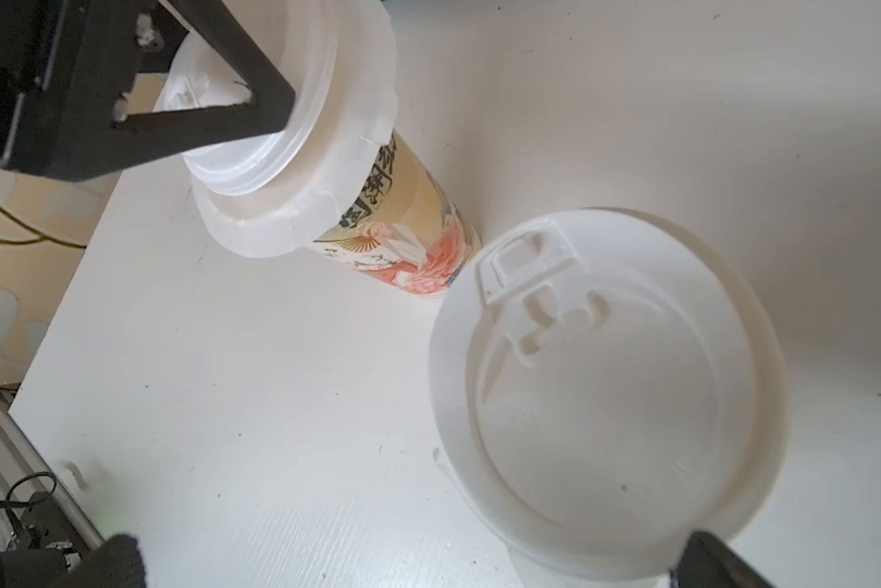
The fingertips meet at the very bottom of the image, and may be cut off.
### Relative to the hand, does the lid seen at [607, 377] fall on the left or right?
right

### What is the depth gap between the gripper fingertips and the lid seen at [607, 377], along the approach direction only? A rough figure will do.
4 centimetres

